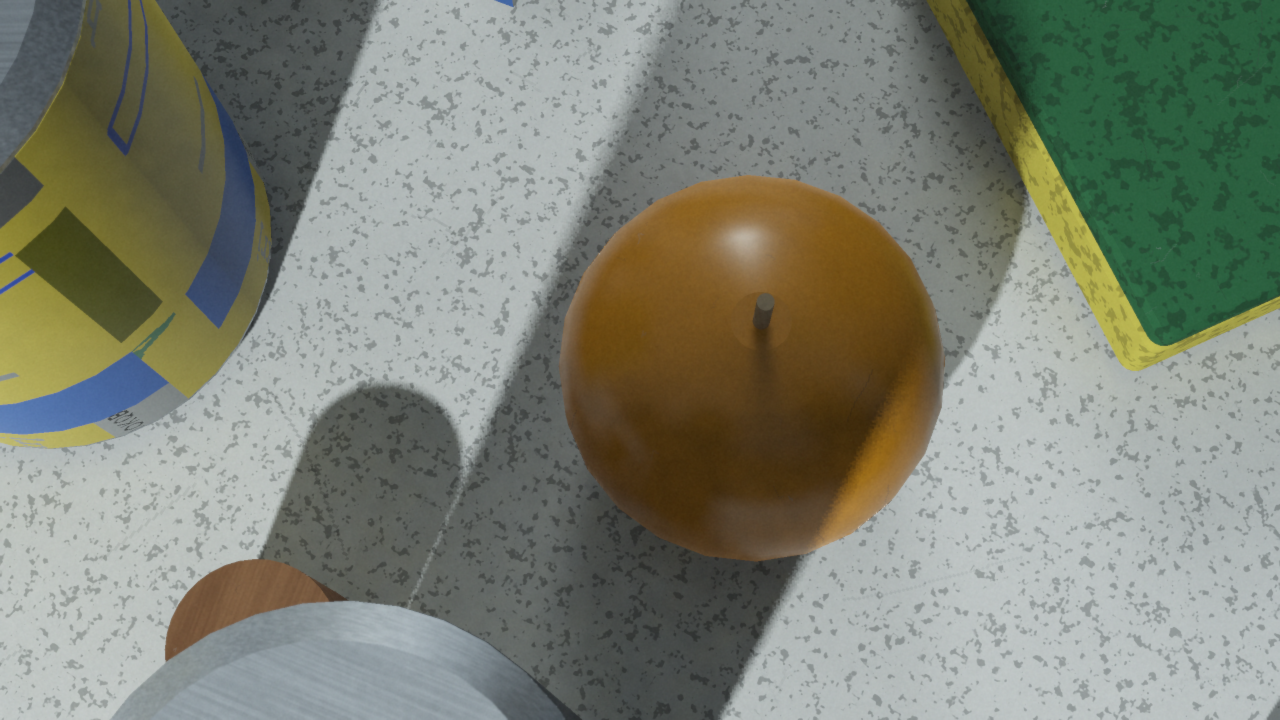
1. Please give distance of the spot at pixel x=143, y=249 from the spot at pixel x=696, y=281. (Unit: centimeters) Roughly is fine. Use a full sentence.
The vector from the spot at pixel x=143, y=249 to the spot at pixel x=696, y=281 has a length of 8 cm.
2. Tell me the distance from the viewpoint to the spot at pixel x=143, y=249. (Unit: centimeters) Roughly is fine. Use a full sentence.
As far as I can tell, the spot at pixel x=143, y=249 is 24 cm from the camera.
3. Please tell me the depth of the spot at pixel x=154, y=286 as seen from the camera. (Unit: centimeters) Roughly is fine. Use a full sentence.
The estimated depth of the spot at pixel x=154, y=286 from the camera is 25 cm.
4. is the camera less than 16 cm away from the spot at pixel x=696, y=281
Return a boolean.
false
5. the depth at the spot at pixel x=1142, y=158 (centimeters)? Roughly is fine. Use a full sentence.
Measured from the camera, the spot at pixel x=1142, y=158 is 28 cm away.
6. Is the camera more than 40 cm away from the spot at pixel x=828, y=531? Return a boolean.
false
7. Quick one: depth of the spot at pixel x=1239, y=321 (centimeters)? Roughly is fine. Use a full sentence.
Seen from the camera, the spot at pixel x=1239, y=321 lies at a depth of 29 cm.
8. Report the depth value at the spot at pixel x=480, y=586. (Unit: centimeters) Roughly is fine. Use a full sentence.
From where the picture was taken, the spot at pixel x=480, y=586 is about 29 cm away.
